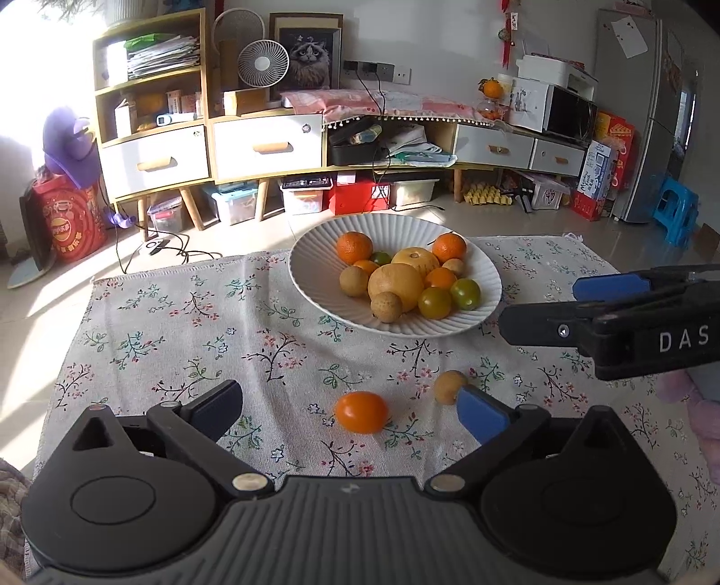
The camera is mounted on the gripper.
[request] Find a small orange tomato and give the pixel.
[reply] (361, 412)
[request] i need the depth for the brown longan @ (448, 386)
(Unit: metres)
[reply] roughly 0.23 metres
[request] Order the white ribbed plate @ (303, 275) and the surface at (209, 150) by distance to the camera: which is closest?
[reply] the white ribbed plate @ (303, 275)
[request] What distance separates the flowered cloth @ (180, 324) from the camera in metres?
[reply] roughly 0.28 metres
